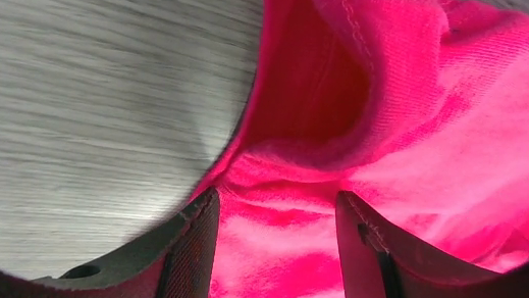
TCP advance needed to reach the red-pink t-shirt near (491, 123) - 20 mm
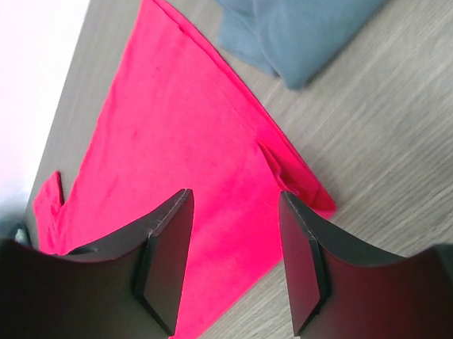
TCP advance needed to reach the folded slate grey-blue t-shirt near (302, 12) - 102 mm
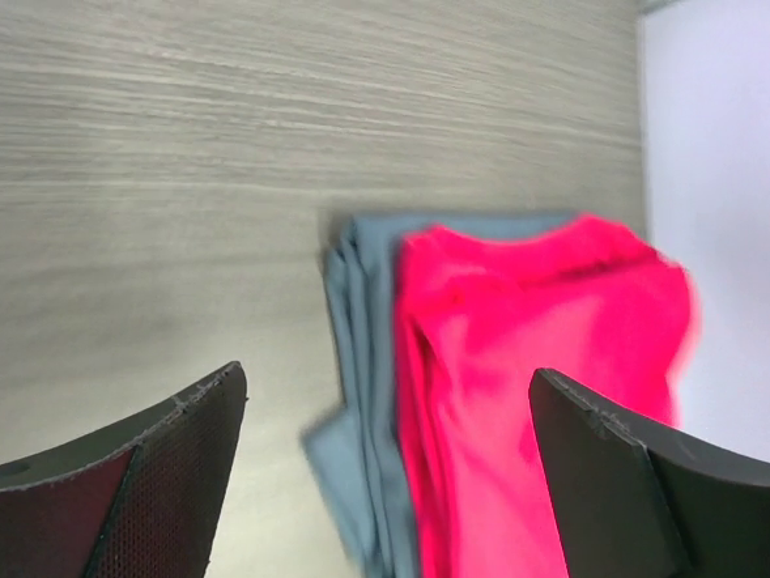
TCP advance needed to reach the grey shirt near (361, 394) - 63 mm
